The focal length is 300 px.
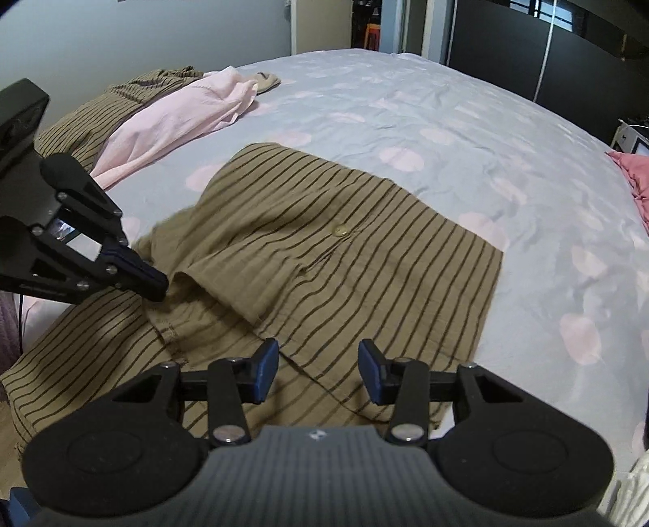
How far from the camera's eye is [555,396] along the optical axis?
0.187 metres

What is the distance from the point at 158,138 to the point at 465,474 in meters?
0.545

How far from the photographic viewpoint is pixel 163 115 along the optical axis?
41.4cm

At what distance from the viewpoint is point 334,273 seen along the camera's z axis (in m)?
0.239

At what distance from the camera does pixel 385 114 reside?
21.88 inches

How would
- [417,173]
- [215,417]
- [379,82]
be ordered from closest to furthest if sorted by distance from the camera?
[215,417] → [417,173] → [379,82]

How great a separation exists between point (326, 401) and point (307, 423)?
0.061ft

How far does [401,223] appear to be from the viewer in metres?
0.275

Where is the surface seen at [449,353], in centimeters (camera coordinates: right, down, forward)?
(9.0, 5.9, 19.8)

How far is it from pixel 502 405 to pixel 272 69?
1106 mm

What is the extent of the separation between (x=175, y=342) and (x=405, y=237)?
0.681ft

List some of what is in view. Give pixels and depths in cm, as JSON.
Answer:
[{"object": "pink garment", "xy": [182, 118], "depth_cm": 43.3}, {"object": "shirt", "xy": [365, 264], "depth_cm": 24.5}]

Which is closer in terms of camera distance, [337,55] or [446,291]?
[446,291]

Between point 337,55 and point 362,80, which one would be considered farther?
point 337,55

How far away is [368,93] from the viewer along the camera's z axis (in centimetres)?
66.0

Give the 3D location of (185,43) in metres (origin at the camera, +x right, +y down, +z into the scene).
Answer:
(-0.791, -1.317, 1.254)

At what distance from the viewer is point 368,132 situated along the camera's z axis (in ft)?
1.593

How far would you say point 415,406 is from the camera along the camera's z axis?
0.066 meters
